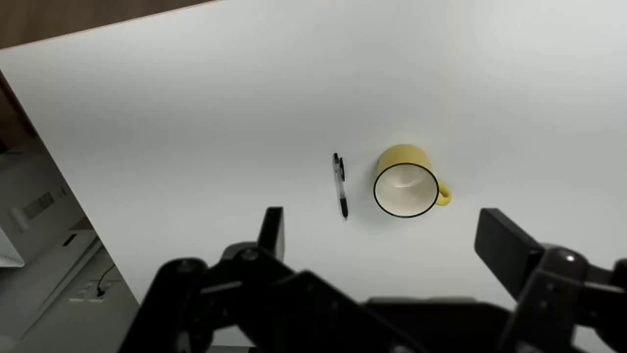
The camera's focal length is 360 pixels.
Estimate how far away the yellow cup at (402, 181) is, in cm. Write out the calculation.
Real size ≈ 11.5 cm
Edge pixels: (384, 151), (423, 213)
Size in pixels = sqrt((423 - 384)^2 + (213 - 151)^2) = 73 px
Distance = focal length * real size / size in pixels = 360 * 11.5 / 73 = 56.7 cm
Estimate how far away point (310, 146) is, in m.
0.63
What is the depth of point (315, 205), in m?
0.69
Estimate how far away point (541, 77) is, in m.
0.52
